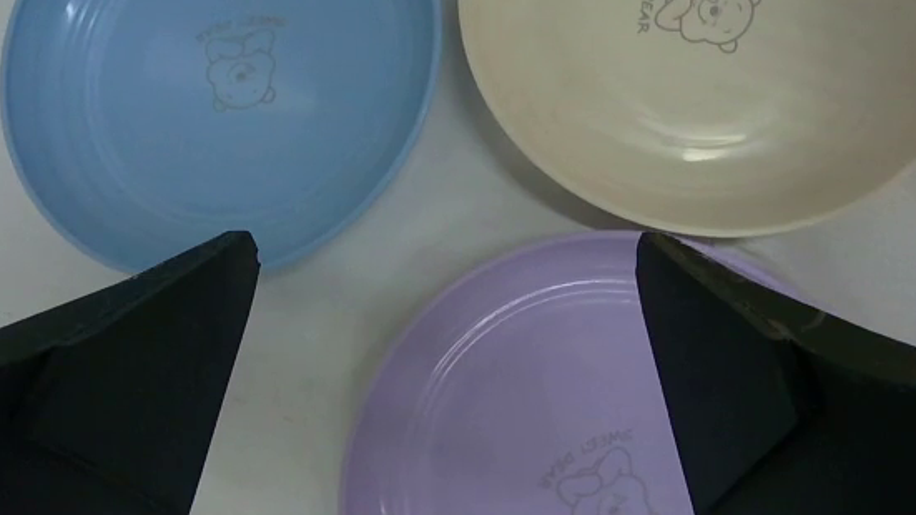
[INFO] gripper tip distance to the cream plate located at [725, 0]: 18.7 centimeters
[INFO] the purple plate located at [524, 416] axial distance ahead of gripper: 0.6 centimeters
[INFO] the purple plate located at [524, 416] lateral side relative to the gripper: right
[INFO] TCP lateral offset to the blue plate located at [218, 42]: left: 11.6 centimeters
